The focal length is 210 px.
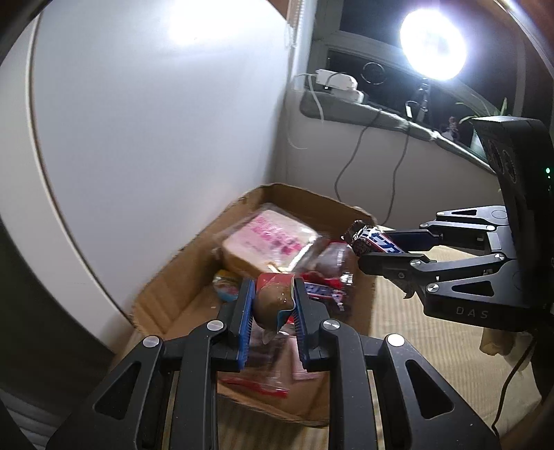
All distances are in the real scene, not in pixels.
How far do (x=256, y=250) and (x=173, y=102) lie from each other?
0.17m

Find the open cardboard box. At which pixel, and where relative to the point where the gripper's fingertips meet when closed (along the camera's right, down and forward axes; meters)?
[193,263], offset (-0.078, -0.002, 0.067)

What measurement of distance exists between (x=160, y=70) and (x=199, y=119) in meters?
0.09

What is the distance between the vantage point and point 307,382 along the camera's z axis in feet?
0.50

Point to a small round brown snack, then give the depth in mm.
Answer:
(271, 302), 101 mm

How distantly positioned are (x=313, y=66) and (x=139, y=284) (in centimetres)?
134.7

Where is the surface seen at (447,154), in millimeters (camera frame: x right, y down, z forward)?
(554, -239, 474)

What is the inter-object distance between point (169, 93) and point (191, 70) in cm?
4.3

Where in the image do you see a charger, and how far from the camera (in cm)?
(337, 83), 48.7 cm

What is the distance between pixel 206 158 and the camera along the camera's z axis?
10.52 inches

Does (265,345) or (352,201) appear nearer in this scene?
(265,345)

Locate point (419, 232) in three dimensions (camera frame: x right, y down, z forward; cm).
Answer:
(11.8, 0.2, 14.4)

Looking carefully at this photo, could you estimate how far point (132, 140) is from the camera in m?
0.14

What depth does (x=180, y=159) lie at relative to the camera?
214mm

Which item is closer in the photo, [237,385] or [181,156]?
[237,385]

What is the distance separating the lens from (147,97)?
0.13m

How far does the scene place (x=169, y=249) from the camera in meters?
0.24

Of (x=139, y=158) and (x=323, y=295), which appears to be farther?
(x=323, y=295)

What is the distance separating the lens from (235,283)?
211mm

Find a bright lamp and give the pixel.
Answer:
(432, 45)

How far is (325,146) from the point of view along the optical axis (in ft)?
1.91
